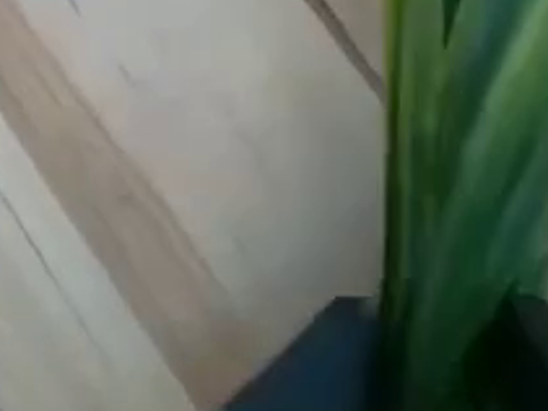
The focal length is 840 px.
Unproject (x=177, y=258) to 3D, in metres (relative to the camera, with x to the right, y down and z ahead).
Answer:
(-0.012, 0.007, 0.113)

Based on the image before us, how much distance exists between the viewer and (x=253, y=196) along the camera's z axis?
11.3cm

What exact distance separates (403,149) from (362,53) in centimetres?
1.7

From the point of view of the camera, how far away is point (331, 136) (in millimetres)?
112

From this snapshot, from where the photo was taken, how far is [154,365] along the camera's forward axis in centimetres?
11.2

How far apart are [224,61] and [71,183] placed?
26 mm

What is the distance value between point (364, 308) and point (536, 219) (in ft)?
0.078

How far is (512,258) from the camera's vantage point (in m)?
0.101

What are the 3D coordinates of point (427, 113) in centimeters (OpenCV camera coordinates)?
(1.9, -1.1, 10.2)

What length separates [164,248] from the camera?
0.113m

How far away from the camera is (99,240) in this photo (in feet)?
0.377

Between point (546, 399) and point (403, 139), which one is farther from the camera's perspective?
point (403, 139)

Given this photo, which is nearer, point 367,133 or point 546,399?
point 546,399

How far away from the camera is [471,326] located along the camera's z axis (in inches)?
3.94

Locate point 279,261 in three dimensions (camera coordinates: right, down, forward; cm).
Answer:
(0.1, 0.7, 11.1)

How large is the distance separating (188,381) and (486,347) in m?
0.038

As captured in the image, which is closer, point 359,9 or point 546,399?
point 546,399

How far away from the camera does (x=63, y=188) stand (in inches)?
4.59

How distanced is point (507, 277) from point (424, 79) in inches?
1.04

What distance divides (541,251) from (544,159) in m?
0.011

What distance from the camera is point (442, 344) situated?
3.92 inches
